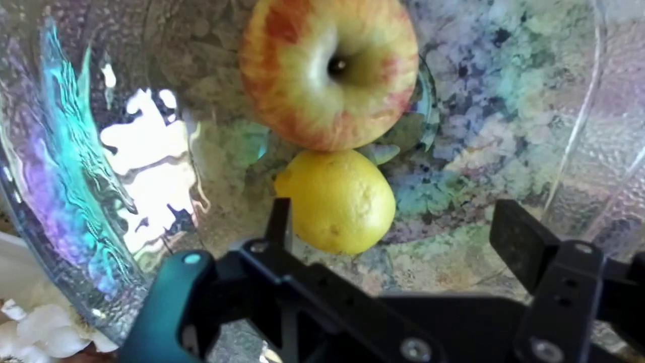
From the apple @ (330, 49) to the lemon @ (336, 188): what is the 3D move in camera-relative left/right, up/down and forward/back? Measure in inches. right by 0.1 in, down by 2.2 in and forward by 1.2 in
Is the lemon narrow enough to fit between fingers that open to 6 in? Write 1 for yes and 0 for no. 1
